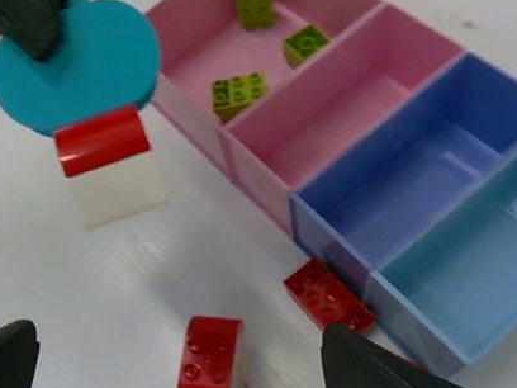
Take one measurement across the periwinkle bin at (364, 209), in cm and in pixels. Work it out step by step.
Real span ≈ 17.4 cm
Edges: (315, 254), (507, 76)
Span in the image = √((507 - 315)² + (254 - 76)²) = 262 px
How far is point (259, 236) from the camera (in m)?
0.40
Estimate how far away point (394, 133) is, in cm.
35.9
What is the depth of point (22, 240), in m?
0.45
